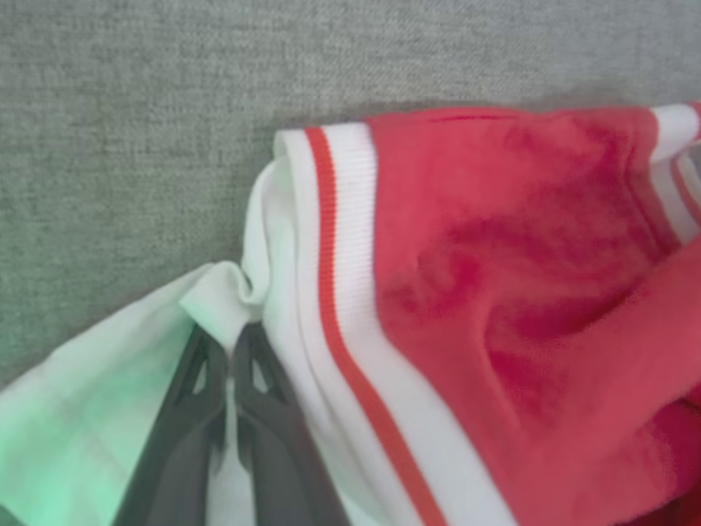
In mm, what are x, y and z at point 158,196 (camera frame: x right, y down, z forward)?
(-34, -12, 82)

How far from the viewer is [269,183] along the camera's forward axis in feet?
0.292

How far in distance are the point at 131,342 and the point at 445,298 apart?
0.206 ft

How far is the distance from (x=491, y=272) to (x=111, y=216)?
7.9cm

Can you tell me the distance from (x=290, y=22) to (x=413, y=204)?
0.042 m

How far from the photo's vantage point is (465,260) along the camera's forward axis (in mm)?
110

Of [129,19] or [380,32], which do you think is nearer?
[129,19]

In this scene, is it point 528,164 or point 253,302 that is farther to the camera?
point 528,164

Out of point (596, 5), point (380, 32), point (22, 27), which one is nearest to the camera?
point (22, 27)

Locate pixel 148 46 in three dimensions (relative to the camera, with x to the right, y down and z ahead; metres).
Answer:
(-0.034, -0.037, 0.077)

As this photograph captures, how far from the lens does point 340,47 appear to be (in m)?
0.095

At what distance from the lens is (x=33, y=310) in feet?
0.243

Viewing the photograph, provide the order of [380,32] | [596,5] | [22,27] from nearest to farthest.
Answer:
[22,27] < [380,32] < [596,5]

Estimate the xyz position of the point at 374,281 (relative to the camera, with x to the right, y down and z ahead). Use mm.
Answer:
(4, 4, 99)

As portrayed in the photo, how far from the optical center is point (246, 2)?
0.085 meters

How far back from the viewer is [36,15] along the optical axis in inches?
2.62

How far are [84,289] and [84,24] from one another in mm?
45

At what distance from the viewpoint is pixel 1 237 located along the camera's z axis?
69mm

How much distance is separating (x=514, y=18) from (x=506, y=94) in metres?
0.017

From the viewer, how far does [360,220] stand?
0.308ft

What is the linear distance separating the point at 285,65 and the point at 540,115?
6.0cm

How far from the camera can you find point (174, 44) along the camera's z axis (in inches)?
3.11

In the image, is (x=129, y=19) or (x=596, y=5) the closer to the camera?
(x=129, y=19)
